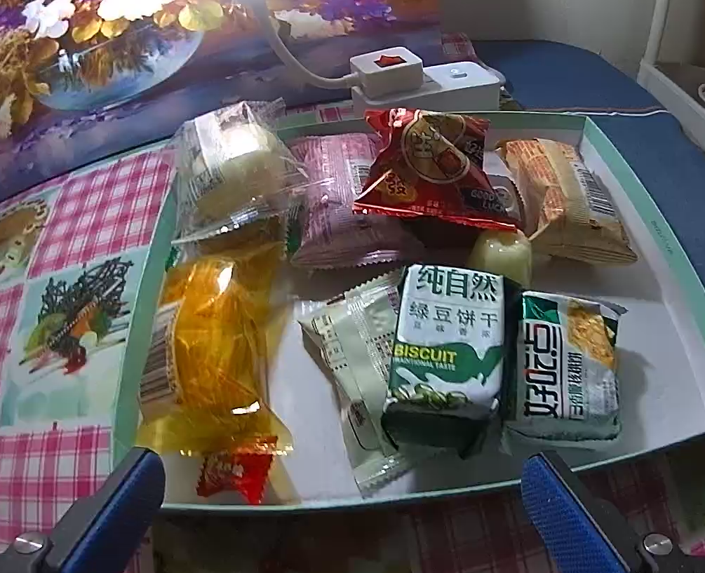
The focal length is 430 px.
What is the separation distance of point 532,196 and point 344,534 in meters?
0.201

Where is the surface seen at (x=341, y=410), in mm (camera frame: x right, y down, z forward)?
(-4, 53, 179)

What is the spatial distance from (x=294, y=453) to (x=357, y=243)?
10.5cm

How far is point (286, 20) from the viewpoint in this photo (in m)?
0.304

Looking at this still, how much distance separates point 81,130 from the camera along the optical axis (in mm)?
326

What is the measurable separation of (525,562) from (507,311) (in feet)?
0.345

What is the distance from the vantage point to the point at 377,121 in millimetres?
222

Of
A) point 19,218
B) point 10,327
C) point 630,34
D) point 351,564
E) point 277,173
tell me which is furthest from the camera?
point 630,34

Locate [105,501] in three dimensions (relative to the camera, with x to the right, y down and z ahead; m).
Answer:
(-0.053, 0.045, 0.073)

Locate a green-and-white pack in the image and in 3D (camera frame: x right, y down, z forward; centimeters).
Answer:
(567,367), at (8.9, 3.2, 15.9)

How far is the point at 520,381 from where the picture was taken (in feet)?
0.519

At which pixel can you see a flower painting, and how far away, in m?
(64, 13), 0.257 m

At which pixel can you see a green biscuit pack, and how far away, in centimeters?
(448, 353), 15.1 centimeters

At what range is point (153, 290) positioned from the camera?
214 millimetres

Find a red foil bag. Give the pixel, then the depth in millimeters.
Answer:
(426, 163), 192 millimeters

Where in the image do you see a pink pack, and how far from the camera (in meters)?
(336, 201), 0.214 meters

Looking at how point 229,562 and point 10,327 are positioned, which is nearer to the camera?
point 229,562

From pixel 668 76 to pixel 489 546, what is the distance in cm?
55.1

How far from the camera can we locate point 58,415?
0.196 m

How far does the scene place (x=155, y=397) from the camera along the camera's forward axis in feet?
0.505

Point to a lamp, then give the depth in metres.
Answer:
(401, 76), 0.284 metres

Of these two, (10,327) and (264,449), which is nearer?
(264,449)

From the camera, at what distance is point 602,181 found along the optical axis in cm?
26.2
